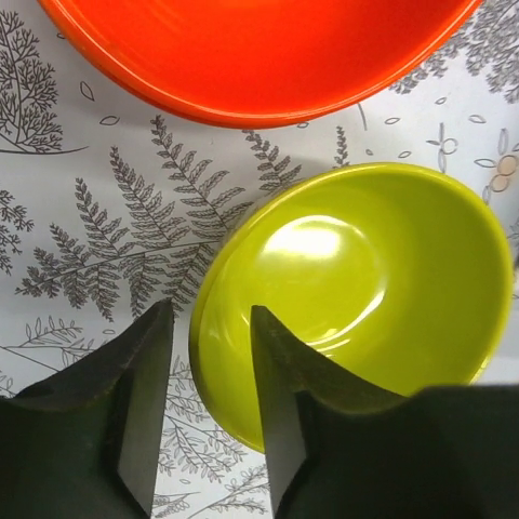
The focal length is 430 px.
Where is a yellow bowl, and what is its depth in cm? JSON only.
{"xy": [382, 262], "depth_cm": 17.7}
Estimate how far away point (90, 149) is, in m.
0.156
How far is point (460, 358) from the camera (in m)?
0.156
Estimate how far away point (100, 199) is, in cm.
16.3
